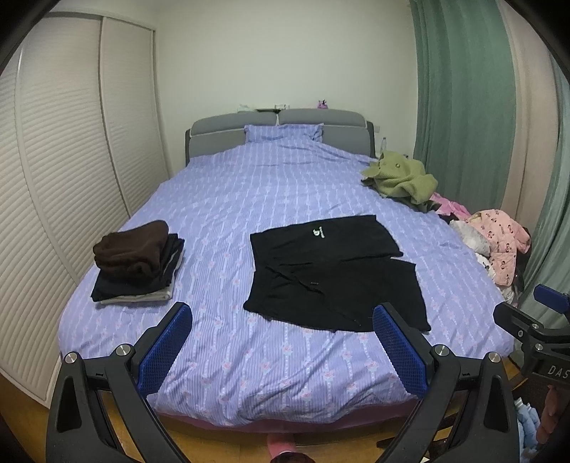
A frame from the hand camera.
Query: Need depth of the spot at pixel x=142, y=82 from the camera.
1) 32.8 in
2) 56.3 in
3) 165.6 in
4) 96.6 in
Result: 2
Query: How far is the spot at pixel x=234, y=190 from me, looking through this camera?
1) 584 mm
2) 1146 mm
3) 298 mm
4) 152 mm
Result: 2
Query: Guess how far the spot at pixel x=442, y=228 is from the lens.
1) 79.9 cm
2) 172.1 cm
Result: 1
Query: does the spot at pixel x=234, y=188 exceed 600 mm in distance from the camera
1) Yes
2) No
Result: 1
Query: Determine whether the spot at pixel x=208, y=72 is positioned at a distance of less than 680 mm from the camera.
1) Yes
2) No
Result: 2
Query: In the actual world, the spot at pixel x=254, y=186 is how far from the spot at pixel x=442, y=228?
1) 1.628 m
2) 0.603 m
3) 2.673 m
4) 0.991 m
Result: 4
